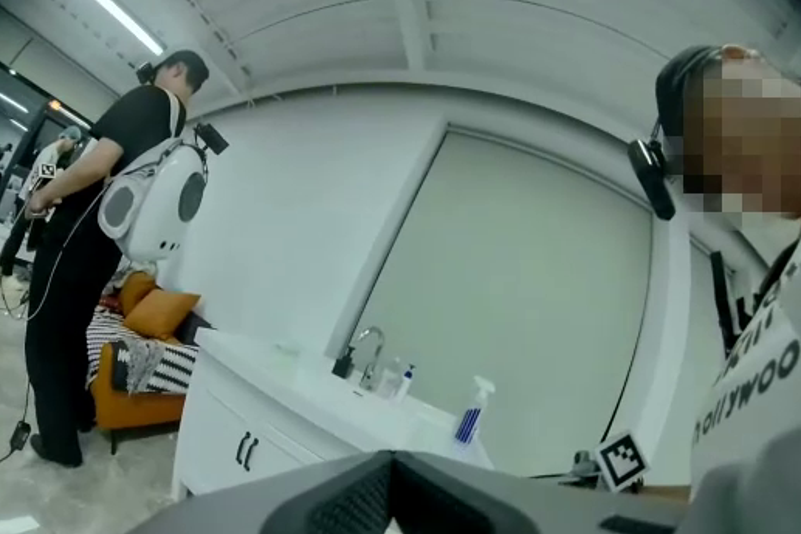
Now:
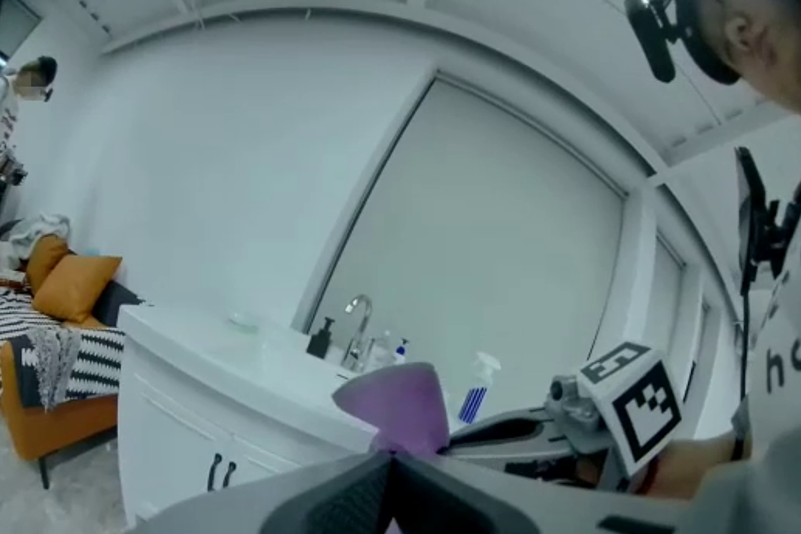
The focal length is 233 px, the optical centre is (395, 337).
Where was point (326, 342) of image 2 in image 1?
[347, 366]
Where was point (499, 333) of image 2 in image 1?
[519, 362]
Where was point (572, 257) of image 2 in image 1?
[598, 281]
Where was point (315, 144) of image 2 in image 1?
[346, 206]
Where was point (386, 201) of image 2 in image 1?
[408, 247]
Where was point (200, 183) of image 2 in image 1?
[261, 239]
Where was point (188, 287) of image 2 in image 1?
[251, 318]
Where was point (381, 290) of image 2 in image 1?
[404, 323]
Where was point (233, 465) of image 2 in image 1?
[256, 441]
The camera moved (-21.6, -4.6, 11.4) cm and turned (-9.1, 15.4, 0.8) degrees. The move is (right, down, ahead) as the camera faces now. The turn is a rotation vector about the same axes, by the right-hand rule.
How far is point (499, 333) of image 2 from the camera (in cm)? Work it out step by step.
Match in image 1: (519, 362)
Lens distortion: too large to triangulate
Depth ≈ 113.7 cm
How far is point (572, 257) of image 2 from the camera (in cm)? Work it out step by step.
Match in image 1: (598, 281)
Lens distortion: too large to triangulate
Depth ≈ 115.4 cm
